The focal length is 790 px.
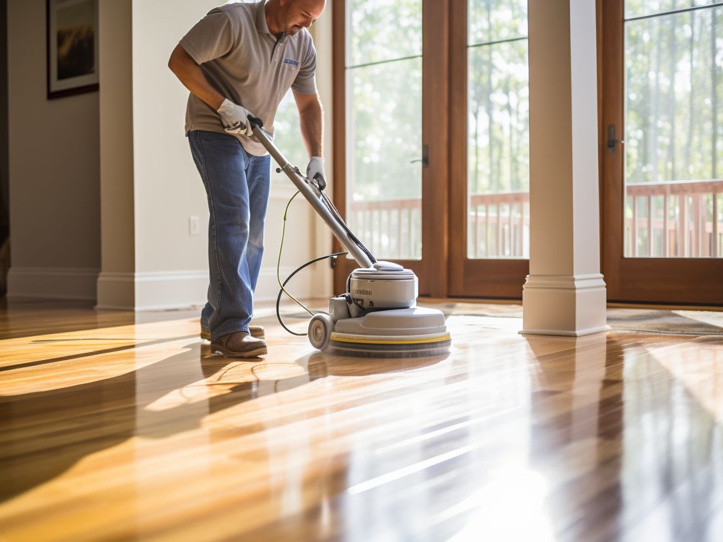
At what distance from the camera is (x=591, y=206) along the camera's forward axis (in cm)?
307

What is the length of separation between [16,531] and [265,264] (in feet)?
14.1

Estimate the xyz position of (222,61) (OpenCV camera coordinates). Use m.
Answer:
(-0.42, -0.64, 2.39)

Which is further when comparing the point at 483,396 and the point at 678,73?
the point at 678,73

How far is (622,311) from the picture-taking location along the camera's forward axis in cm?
398

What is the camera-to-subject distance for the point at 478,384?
1.87 metres

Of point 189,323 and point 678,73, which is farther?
point 678,73

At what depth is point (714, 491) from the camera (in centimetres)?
101

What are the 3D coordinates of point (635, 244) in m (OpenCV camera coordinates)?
(1.57, -0.15, 4.46)

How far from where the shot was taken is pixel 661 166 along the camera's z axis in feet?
14.3

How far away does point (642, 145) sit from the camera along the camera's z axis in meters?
4.42

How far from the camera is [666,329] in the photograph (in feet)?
10.1

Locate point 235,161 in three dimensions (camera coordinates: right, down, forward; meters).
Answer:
(-0.38, -0.34, 2.40)

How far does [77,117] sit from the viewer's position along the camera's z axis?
5.01m

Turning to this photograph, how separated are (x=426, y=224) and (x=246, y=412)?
3.62 meters

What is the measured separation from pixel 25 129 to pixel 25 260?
89cm

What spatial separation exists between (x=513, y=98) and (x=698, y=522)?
4155 millimetres

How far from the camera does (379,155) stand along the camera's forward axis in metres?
5.32

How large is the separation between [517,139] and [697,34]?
114 cm

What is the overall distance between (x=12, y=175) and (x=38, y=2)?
1174mm

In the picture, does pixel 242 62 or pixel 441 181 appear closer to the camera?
pixel 242 62

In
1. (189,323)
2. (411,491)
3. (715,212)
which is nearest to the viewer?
(411,491)

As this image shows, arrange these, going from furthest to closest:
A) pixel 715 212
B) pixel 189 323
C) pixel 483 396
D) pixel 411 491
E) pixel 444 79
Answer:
1. pixel 444 79
2. pixel 715 212
3. pixel 189 323
4. pixel 483 396
5. pixel 411 491
